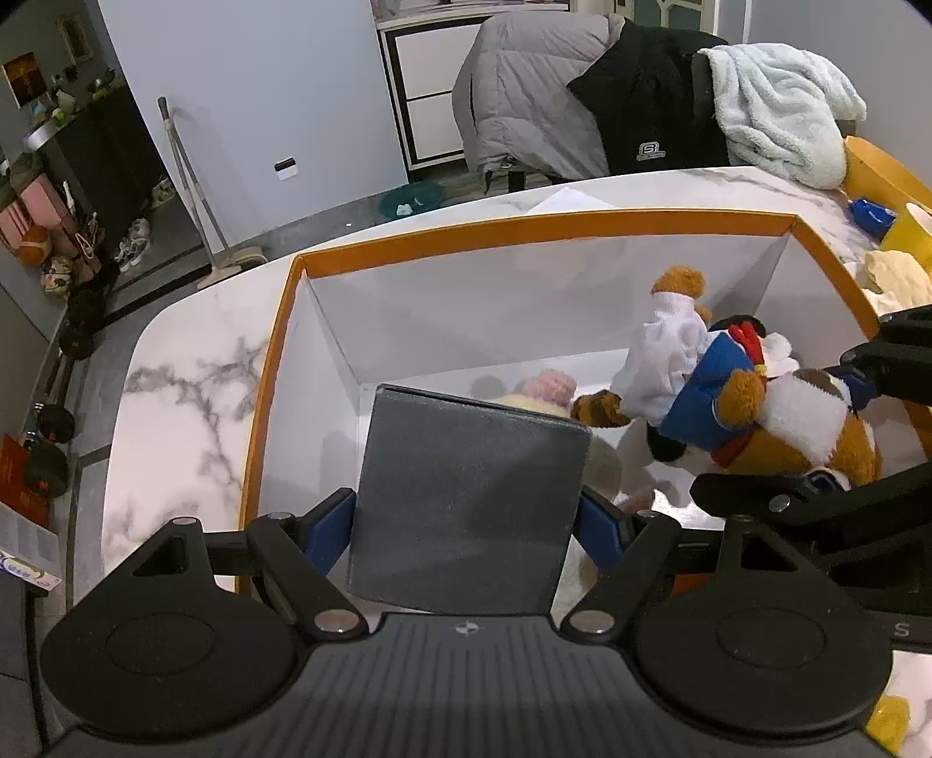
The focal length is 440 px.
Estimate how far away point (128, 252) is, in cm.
187.8
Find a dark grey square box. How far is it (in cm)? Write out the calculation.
Location: (467, 501)
Endpoints: (358, 488), (571, 529)
Size in pixels = sqrt((571 - 358)^2 + (529 - 488)^2) = 217 px
Physical size: about 6.6 cm
Distance from the camera = focal length * physical size / size in pixels = 440 * 6.6 / 217 = 13.4 cm
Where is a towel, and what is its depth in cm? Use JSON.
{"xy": [781, 98], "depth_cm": 38.5}
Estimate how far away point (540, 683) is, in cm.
4.7
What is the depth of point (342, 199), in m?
1.661
